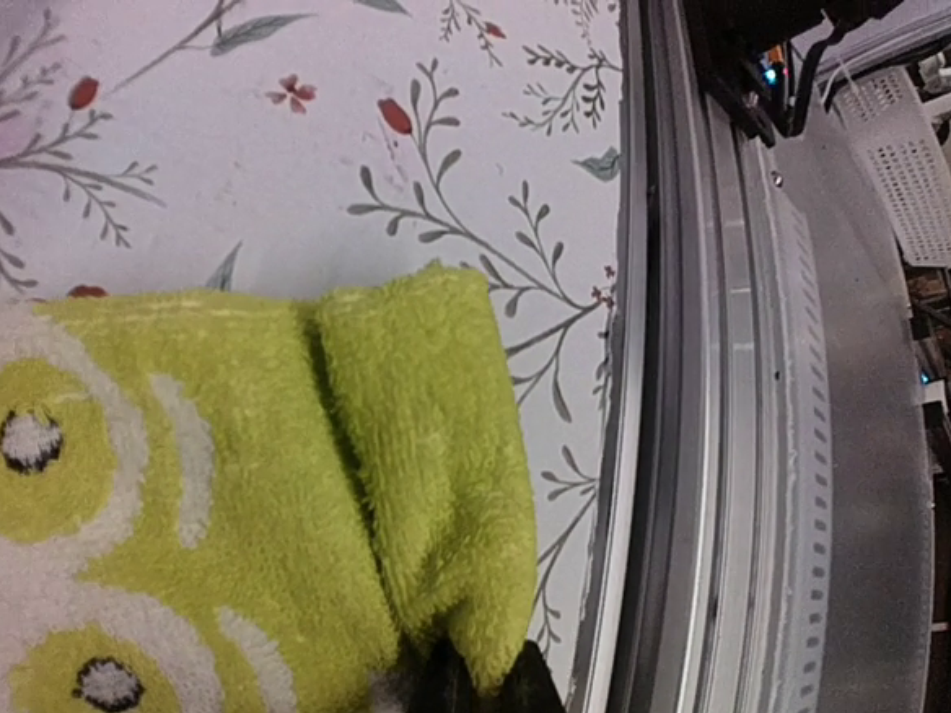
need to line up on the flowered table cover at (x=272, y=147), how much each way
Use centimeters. Roughly 4.3 cm left and 8.7 cm up.
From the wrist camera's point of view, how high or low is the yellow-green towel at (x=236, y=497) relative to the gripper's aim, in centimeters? A correction of 4.1 cm up.
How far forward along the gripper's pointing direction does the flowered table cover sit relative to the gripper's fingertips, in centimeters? Something like 4.8 cm.
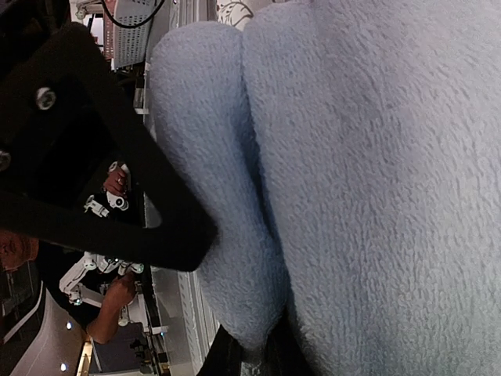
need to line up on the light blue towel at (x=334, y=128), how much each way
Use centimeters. Roughly 1.9 cm right and 7.3 cm up.
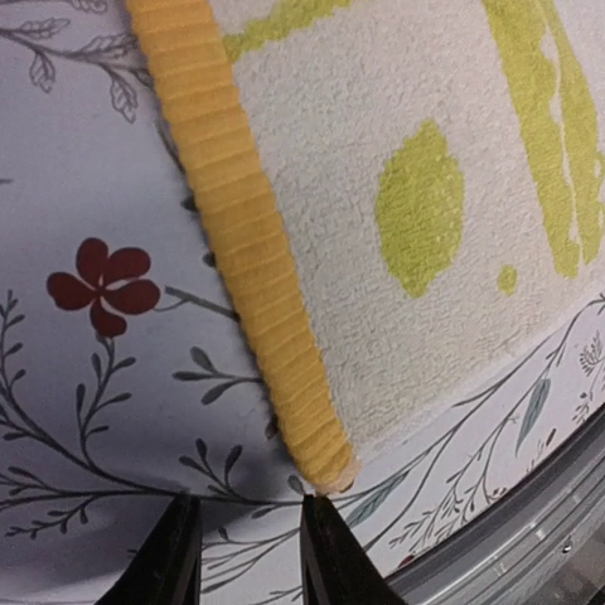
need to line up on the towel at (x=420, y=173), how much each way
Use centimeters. Roughly 4.0 cm right and 7.3 cm up.
